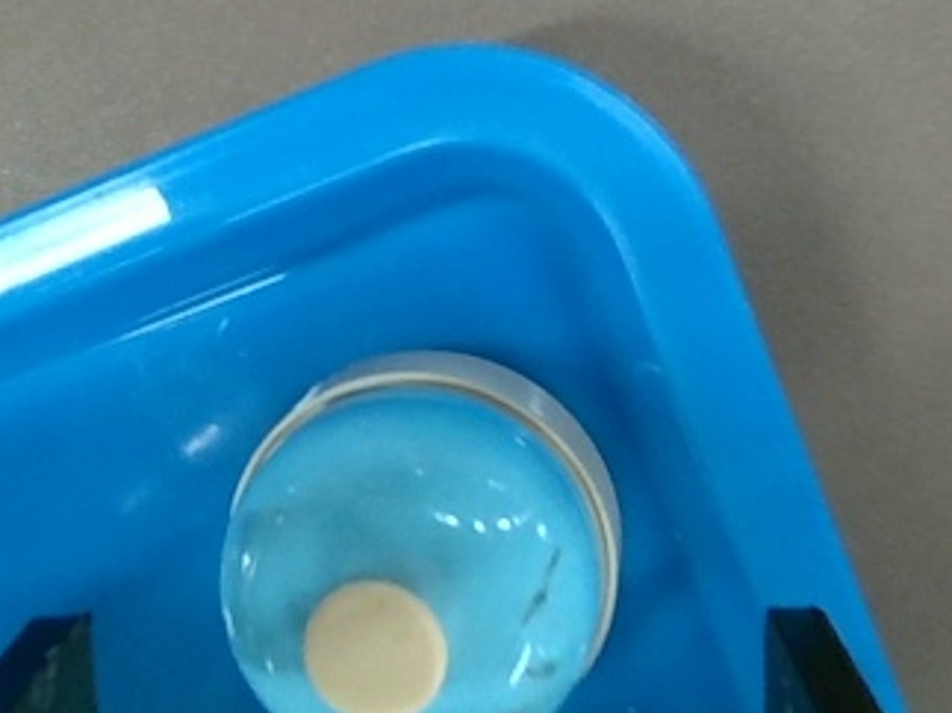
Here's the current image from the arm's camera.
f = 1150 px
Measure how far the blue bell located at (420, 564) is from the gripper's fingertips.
0.8 inches

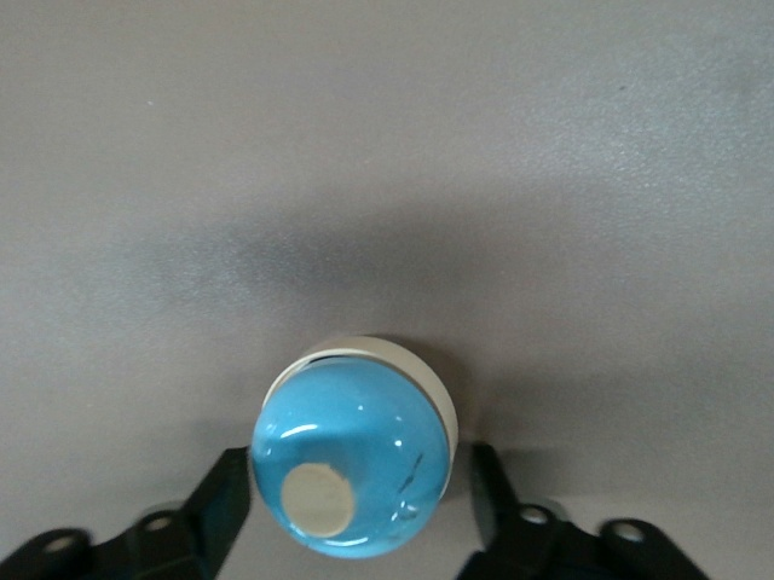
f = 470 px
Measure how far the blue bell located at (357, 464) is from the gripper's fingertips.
1.7 inches

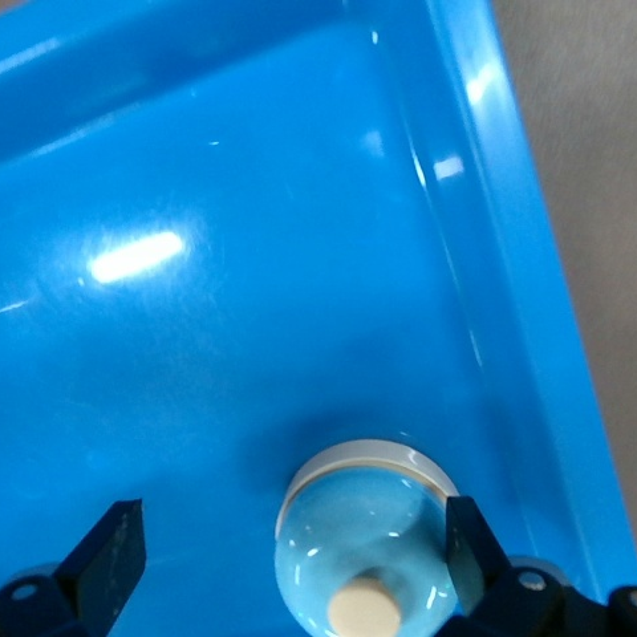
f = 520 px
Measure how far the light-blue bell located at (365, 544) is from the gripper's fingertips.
1.2 inches

